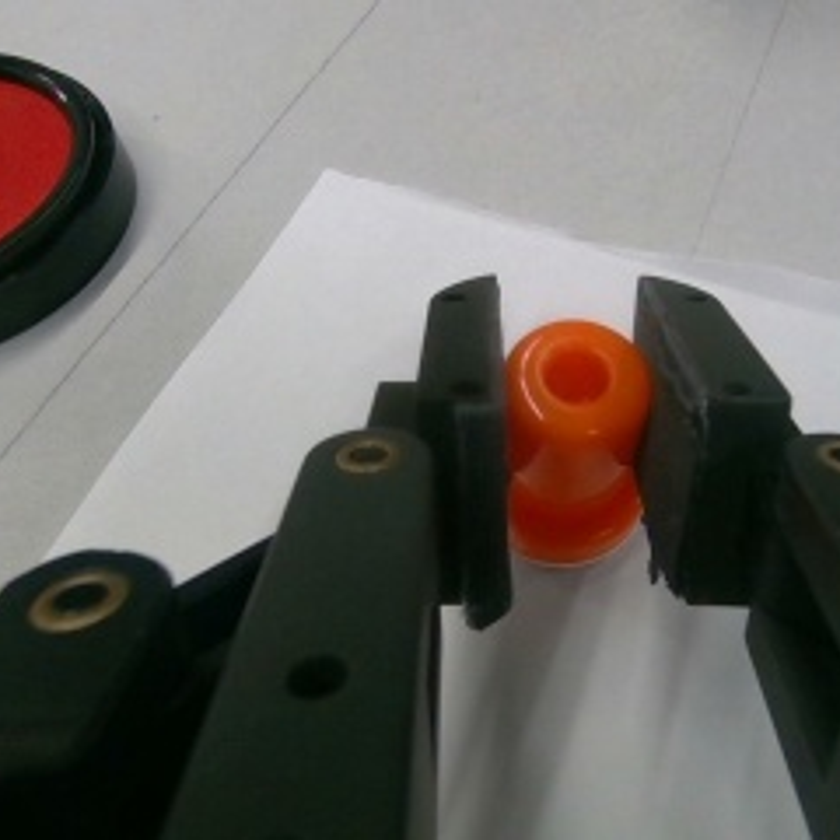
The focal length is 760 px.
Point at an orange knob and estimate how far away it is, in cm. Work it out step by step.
Position in the image: (572, 372)
Endpoints: (577, 323), (577, 561)
Size in the image = 561 − 323 = 238 px
Physical size ≈ 3.3 cm
Depth = focal length × physical size / size in the image = 760 × 3.3 / 238 = 10.5 cm
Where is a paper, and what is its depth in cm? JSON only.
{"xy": [610, 743], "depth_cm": 9.9}
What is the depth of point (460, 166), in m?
0.154
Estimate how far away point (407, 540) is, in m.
0.063
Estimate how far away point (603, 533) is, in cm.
10.4
